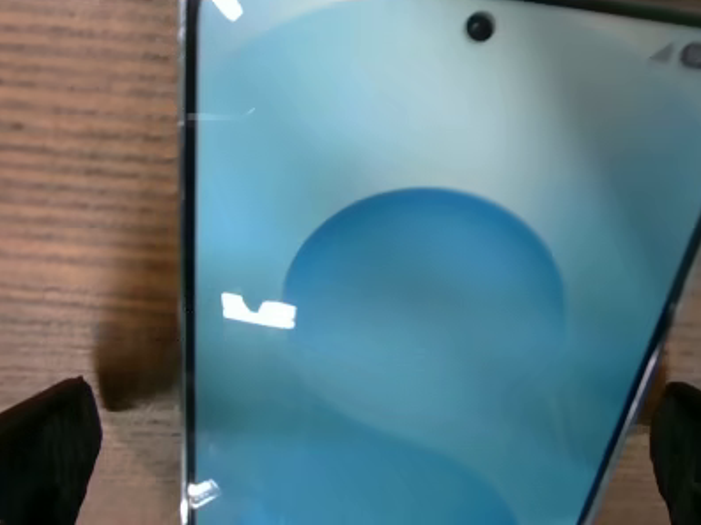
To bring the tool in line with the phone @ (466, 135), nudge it right.
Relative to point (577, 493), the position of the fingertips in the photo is higher.
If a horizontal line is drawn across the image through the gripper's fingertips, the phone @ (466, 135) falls above it.
